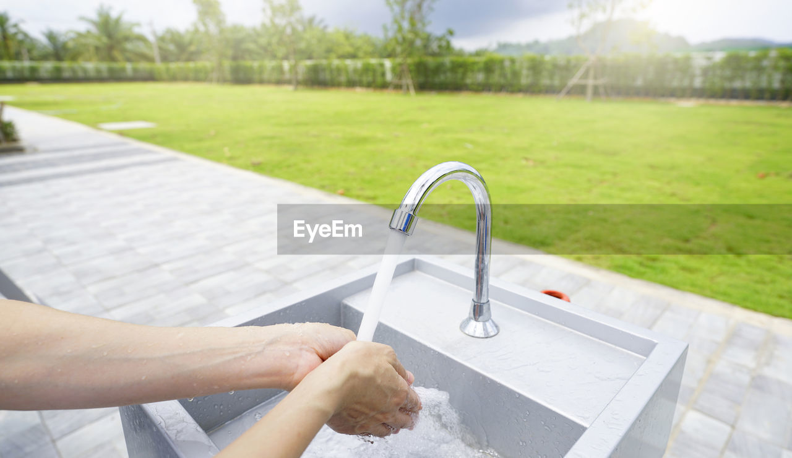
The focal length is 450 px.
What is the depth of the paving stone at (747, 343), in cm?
231.2
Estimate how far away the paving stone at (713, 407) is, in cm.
189.5
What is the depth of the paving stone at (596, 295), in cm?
284.0
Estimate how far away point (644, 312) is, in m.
2.63
